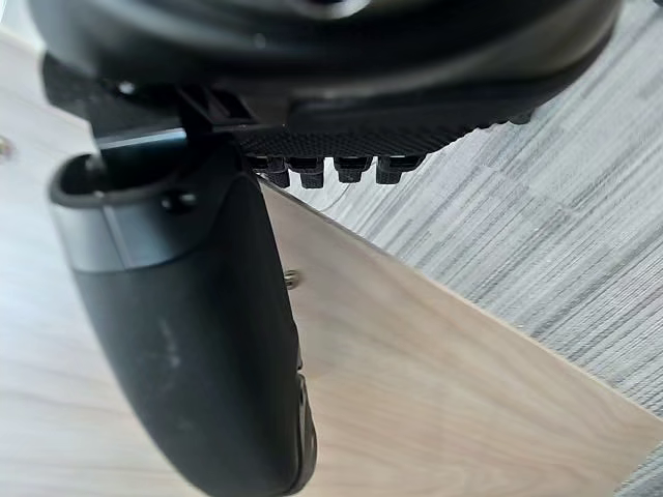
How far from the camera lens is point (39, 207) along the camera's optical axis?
0.084m

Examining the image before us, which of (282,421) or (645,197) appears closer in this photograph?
(282,421)

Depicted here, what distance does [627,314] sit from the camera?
2.323 feet

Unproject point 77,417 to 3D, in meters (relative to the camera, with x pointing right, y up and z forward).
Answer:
(-0.094, -0.061, 0.112)

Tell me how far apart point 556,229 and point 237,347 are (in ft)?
2.854

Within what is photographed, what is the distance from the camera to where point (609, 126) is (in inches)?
26.88

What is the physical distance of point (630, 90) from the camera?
0.657 meters

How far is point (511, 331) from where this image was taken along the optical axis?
16.6 cm

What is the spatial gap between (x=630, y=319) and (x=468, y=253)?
37.9 cm

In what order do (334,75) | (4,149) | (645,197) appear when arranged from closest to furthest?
(334,75), (4,149), (645,197)

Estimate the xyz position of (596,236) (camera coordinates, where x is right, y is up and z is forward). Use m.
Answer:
(0.593, 0.031, 0.709)

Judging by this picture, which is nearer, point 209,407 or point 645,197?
point 209,407

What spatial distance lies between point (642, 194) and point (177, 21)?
3.025 ft

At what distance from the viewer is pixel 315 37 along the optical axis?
0.041 m

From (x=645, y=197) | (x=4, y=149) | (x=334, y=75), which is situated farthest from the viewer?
(x=645, y=197)

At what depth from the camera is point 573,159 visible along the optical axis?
2.323 ft

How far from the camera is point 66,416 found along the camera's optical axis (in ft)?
0.361

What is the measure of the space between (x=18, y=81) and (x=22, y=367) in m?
0.086

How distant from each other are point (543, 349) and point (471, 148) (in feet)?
2.317

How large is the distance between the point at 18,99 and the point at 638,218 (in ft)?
3.103

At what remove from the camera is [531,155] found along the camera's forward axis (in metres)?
0.735

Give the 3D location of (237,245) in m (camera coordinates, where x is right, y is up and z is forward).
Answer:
(-0.017, 0.001, 0.054)
